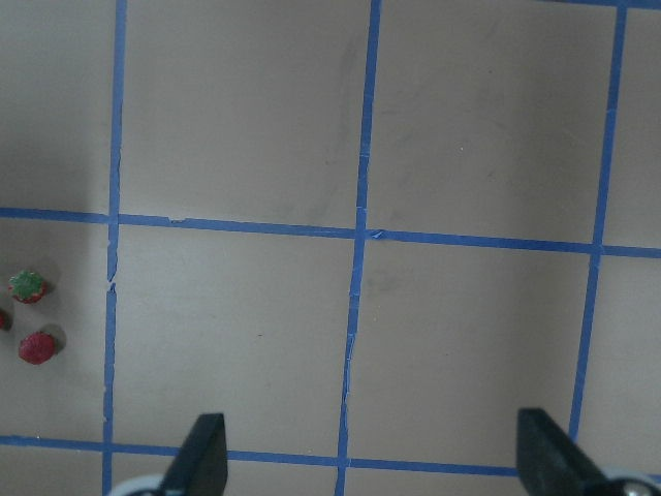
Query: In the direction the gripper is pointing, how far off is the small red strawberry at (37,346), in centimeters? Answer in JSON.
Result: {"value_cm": 29.7}
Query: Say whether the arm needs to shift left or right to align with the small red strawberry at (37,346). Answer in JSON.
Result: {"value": "left"}
